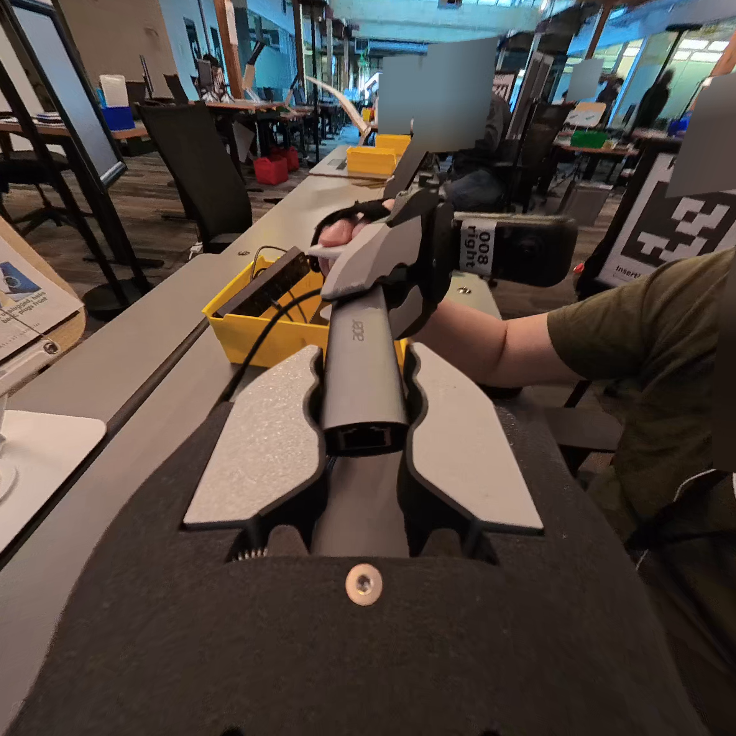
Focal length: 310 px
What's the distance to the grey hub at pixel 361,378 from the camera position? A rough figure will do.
I'd estimate 0.1 meters.
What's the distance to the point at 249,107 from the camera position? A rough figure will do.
I'd estimate 3.4 meters.
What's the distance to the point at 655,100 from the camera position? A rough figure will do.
I'd estimate 4.3 meters.
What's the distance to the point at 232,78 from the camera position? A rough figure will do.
I'd estimate 4.8 meters.
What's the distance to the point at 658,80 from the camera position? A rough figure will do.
I'd estimate 4.3 meters.
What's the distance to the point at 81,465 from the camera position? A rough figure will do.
I'd estimate 0.4 meters.
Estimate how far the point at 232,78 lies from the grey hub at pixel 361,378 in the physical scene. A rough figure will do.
Roughly 6.8 meters in a straight line.
